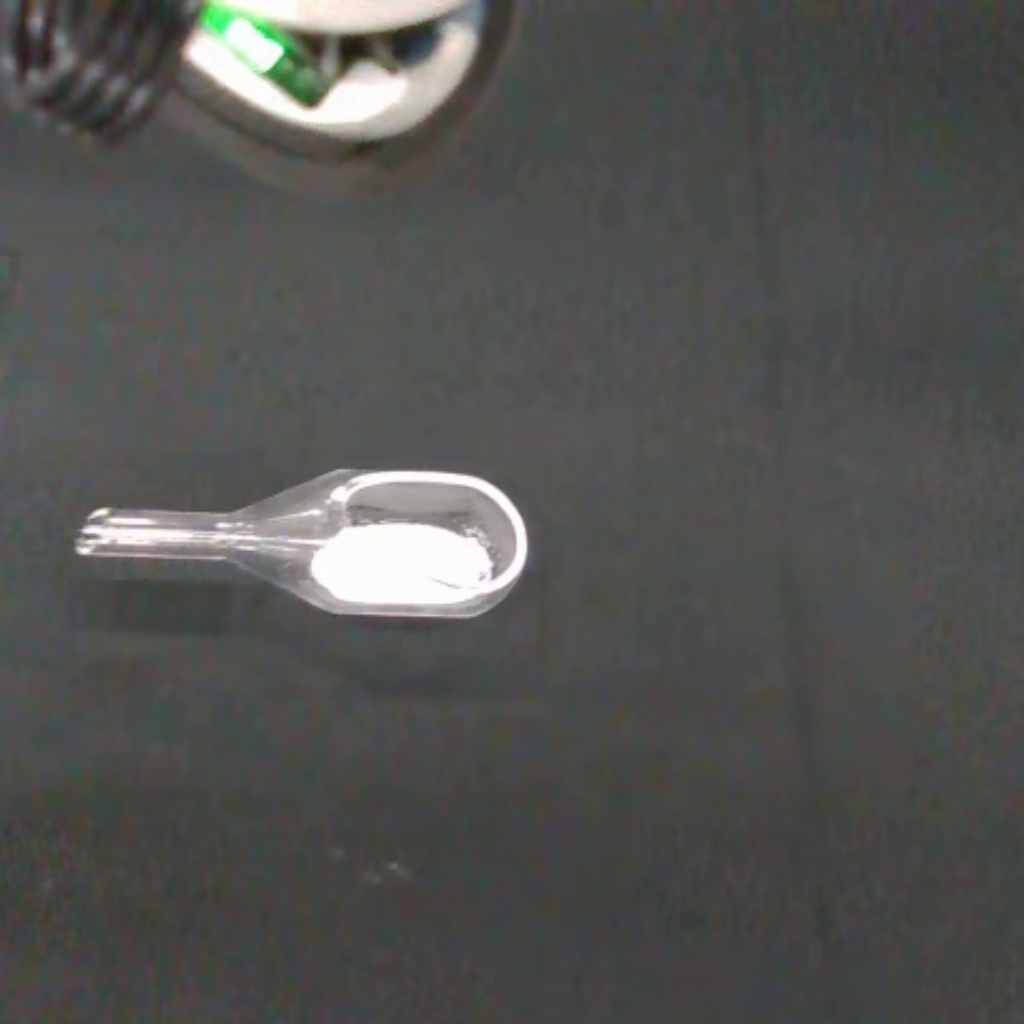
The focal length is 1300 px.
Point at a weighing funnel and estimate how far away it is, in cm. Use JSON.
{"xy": [391, 557], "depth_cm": 32.4}
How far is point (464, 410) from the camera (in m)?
0.359
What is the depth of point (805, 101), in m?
0.438
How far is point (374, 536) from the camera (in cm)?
32.4
